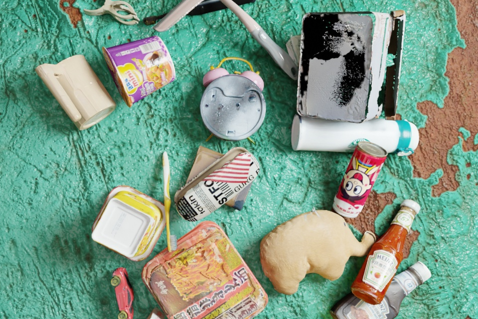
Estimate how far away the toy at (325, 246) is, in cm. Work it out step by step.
Edges: (263, 272), (374, 233)
Physical size: about 21.2 cm
Size in pixels = sqrt((374 - 263)^2 + (272 - 233)^2) = 118 px
Focal length: about 460 px
Distance from the camera = focal length * physical size / size in pixels = 460 * 21.2 / 118 = 82.6 cm
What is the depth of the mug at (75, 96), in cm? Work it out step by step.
Edges: (44, 63), (87, 128)
Physical size: about 13.3 cm
Size in pixels = sqrt((87 - 44)^2 + (128 - 63)^2) = 78 px
Distance from the camera = focal length * physical size / size in pixels = 460 * 13.3 / 78 = 78.4 cm
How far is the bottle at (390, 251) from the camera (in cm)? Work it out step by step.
Edges: (413, 200), (363, 300)
Physical size: about 20.3 cm
Size in pixels = sqrt((413 - 363)^2 + (300 - 200)^2) = 112 px
Distance from the camera = focal length * physical size / size in pixels = 460 * 20.3 / 112 = 83.4 cm
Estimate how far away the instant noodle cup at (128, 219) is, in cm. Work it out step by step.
Edges: (146, 194), (116, 252)
Physical size: about 11.1 cm
Size in pixels = sqrt((146 - 116)^2 + (252 - 194)^2) = 65 px
Distance from the camera = focal length * physical size / size in pixels = 460 * 11.1 / 65 = 78.6 cm
